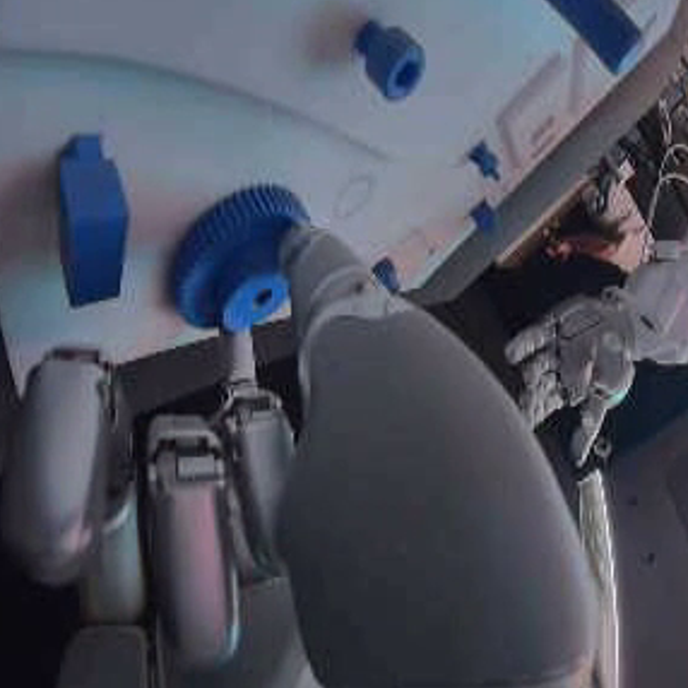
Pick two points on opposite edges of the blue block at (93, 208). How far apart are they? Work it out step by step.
Actual size ≈ 3.1 cm
Opposite edges: (93, 135), (93, 301)
Size in pixels = 301 - 135 = 166 px
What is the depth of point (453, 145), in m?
0.155
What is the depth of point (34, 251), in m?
0.067
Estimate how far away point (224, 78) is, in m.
0.060
